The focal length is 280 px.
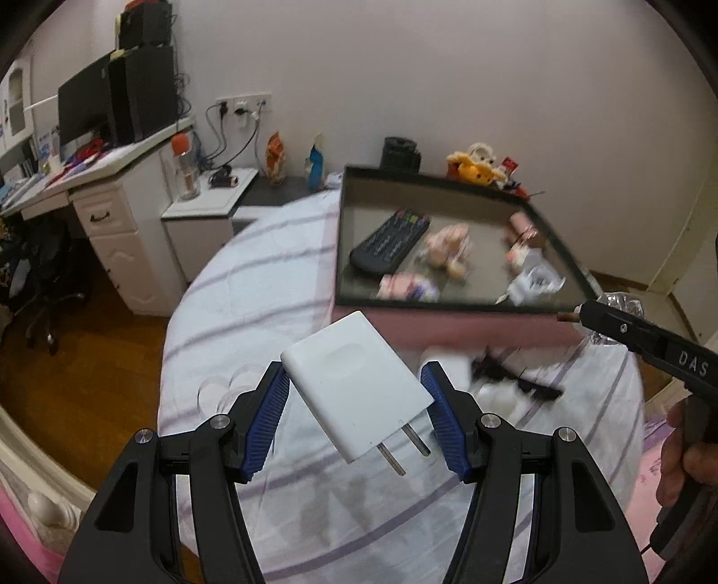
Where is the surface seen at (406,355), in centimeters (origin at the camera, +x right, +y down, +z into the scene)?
(4.3, 4.8, 21.5)

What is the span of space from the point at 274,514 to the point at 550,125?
1.538m

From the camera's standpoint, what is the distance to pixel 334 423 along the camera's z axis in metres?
0.089

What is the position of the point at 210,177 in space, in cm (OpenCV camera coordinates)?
(-58.2, -48.5, 95.7)

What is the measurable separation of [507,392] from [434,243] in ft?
0.498

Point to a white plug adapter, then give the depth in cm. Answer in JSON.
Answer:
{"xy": [357, 382], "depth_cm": 9.7}

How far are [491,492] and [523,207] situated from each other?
42.2 centimetres

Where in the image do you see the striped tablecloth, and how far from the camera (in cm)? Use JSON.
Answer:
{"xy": [251, 297], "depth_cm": 24.1}

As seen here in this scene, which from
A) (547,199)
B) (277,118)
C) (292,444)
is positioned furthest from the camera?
(547,199)

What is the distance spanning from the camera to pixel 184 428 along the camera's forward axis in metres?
0.154

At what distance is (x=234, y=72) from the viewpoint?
76.5 cm

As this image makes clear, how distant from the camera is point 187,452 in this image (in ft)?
0.203

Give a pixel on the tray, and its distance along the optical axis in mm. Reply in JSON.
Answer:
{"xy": [449, 326], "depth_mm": 200}

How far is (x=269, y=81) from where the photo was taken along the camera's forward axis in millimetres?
817

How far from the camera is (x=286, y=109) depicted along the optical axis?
91.2cm

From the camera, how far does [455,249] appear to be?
0.802 feet

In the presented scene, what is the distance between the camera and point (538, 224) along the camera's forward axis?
1.038ft

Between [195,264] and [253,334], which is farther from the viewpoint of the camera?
[195,264]

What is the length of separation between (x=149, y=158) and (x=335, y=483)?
3.451ft

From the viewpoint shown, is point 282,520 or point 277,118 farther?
point 277,118
